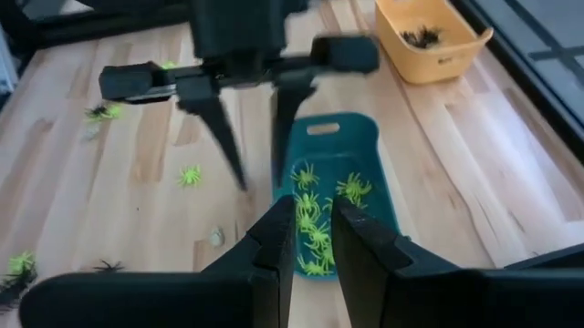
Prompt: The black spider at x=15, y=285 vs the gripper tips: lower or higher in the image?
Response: lower

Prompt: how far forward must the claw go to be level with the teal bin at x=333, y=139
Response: 0.210 m

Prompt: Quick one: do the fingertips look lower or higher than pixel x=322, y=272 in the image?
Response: higher

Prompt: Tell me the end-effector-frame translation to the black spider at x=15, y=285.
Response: 0.285 m to the left, 0.164 m down, 0.135 m forward

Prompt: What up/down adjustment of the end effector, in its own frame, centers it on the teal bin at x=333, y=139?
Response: 0.034 m down

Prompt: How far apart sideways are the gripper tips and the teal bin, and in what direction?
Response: 0.035 m to the right

